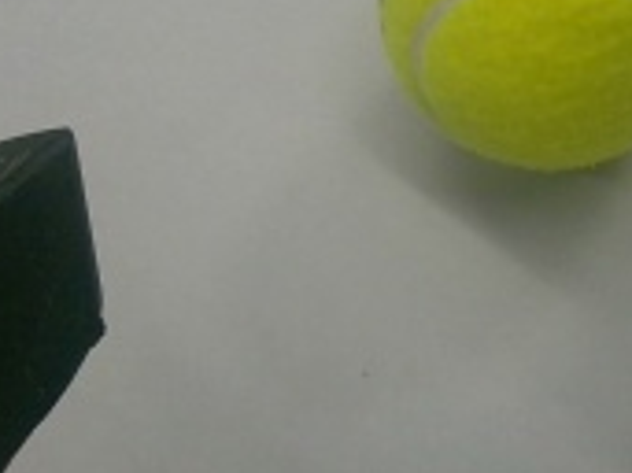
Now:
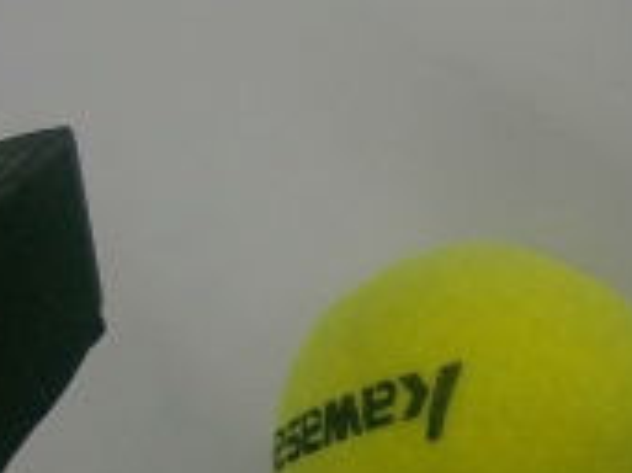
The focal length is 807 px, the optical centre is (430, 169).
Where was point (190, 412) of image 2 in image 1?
[295, 70]
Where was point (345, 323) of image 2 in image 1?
out of view
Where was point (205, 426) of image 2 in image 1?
[308, 79]
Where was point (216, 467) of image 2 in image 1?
[319, 106]
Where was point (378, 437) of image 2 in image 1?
out of view
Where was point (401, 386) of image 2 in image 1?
out of view
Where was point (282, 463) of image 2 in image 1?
out of view
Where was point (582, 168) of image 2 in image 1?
out of view
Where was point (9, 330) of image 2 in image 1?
on the gripper
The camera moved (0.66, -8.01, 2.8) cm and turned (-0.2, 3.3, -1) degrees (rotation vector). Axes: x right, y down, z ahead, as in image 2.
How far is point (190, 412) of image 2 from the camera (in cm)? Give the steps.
Match in image 1: (295, 70)
Lens distortion: small
Without the rotation = (295, 70) rotated by (0.2, -3.3, 1) degrees = (248, 63)
Disparity in y = 63 − 412 = -349 px
Pixels from centre = 63 − 169 = -106 px
Depth = (focal length × move down − pixels from centre × move ahead) / disparity = (807 × (-8.01) − (-106) × 2.8) / (-349) = (-6464.07 − (-296.8)) / (-349) = -6167.27 / (-349) = 17.7 cm
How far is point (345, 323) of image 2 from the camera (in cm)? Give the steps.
Match in image 1: out of view, so can't triangulate
Depth by eye ≈ 11.9 cm
